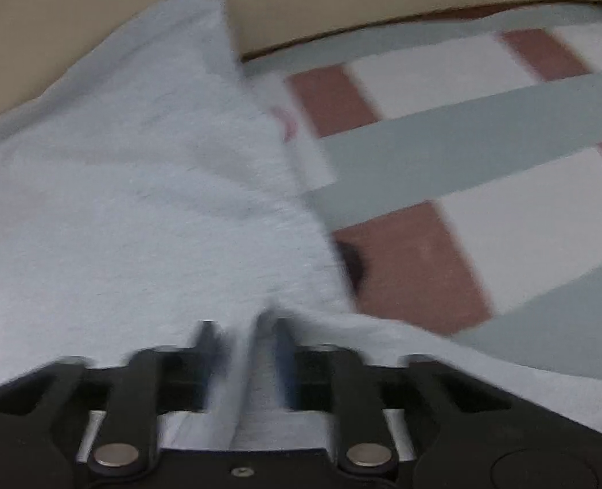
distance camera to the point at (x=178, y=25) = 0.24 m
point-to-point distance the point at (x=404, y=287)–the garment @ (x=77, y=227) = 0.17 m
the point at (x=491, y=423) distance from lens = 0.07 m
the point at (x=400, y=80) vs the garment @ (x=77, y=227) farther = the point at (x=400, y=80)
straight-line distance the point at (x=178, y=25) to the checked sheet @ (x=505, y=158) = 0.21 m
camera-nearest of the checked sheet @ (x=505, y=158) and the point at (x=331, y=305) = the point at (x=331, y=305)
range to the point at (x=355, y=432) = 0.06 m
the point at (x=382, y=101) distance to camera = 0.24 m
